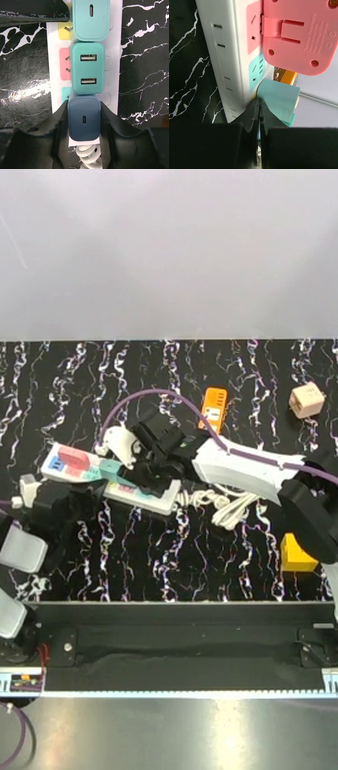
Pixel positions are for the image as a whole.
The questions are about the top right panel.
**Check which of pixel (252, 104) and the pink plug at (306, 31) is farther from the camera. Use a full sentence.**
Of pixel (252, 104) and the pink plug at (306, 31), the one sitting further away is pixel (252, 104).

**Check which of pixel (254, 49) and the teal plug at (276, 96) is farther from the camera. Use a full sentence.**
Of pixel (254, 49) and the teal plug at (276, 96), the one sitting further away is the teal plug at (276, 96).

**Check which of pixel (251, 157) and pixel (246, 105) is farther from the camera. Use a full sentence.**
Of pixel (251, 157) and pixel (246, 105), the one sitting further away is pixel (246, 105).

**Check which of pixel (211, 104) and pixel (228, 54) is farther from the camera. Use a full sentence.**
Of pixel (211, 104) and pixel (228, 54), the one sitting further away is pixel (211, 104).

